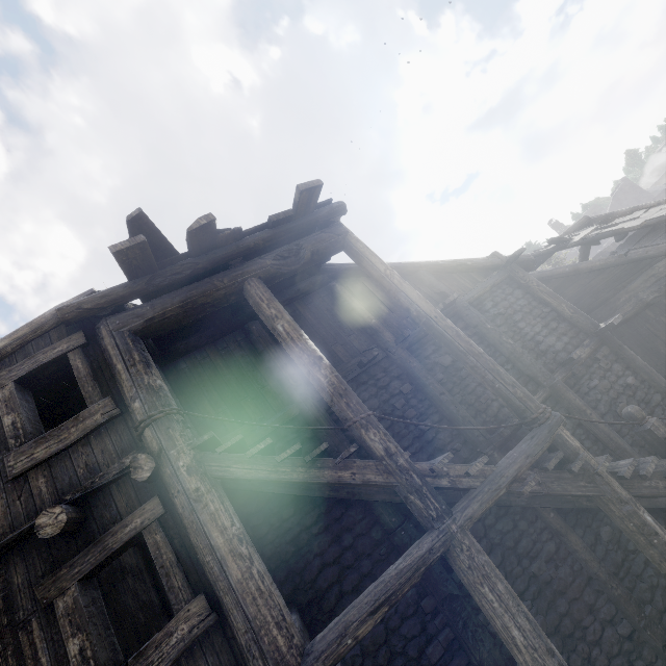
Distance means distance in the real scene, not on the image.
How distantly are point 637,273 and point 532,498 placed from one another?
839 cm

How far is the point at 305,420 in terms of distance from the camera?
22.6ft

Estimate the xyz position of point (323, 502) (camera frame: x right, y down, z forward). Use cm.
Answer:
(-18, 315, 620)

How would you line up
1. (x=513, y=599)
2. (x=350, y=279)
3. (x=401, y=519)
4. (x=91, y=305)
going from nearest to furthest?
(x=513, y=599) < (x=91, y=305) < (x=401, y=519) < (x=350, y=279)

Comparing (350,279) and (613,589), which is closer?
(613,589)

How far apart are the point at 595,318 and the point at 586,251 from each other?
524 centimetres

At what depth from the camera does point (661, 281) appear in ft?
31.8

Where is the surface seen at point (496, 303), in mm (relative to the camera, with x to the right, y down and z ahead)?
(4499, -814, 9141)

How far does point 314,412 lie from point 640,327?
11110mm

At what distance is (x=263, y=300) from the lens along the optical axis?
5.62 meters

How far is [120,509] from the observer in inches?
162

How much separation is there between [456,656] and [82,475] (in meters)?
6.20

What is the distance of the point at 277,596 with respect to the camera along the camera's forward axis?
12.3 ft

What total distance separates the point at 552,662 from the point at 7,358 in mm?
7897

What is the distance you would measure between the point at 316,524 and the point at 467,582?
282cm

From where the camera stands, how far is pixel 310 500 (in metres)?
6.20

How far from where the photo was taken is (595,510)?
6.61m

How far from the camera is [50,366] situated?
16.2ft

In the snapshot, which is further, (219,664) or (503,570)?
(503,570)

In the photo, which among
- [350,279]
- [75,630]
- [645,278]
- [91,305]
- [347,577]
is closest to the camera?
[75,630]

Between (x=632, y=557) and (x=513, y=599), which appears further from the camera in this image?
(x=632, y=557)

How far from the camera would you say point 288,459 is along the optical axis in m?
4.46

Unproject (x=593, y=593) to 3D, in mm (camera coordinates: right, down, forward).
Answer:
(4623, 4623, 5906)
